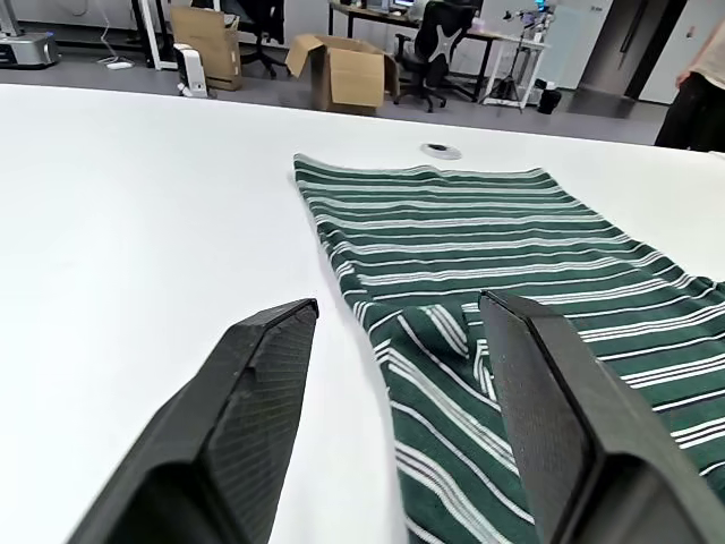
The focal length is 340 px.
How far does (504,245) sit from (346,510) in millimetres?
268

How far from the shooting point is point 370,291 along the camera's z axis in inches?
9.77

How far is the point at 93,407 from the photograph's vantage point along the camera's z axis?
0.163 metres

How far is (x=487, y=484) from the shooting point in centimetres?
15.9

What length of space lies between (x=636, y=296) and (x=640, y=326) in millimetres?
41

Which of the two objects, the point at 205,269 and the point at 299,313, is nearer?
the point at 299,313

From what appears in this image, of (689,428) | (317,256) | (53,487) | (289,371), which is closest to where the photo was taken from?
(289,371)

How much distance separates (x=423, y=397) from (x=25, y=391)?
0.195 metres

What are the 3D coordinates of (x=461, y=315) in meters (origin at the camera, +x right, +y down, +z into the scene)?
(0.056, 0.016, 0.216)

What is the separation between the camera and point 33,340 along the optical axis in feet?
0.603

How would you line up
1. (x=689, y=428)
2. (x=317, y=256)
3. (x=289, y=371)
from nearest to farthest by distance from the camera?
(x=289, y=371) < (x=689, y=428) < (x=317, y=256)

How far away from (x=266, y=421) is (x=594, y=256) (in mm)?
358

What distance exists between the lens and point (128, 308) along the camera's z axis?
0.211 metres

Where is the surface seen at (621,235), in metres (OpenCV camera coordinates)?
(0.268, -0.059, 0.370)

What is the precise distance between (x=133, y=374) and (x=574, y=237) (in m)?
0.394

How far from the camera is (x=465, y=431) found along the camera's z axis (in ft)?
0.576

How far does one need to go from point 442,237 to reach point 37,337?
296 mm

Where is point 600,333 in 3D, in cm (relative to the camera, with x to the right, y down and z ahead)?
(16.7, 3.2, 25.1)

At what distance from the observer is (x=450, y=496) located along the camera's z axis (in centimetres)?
15.2

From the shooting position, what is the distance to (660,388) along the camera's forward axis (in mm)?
217

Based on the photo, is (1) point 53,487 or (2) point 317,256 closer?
(1) point 53,487

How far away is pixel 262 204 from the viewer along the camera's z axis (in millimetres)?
329
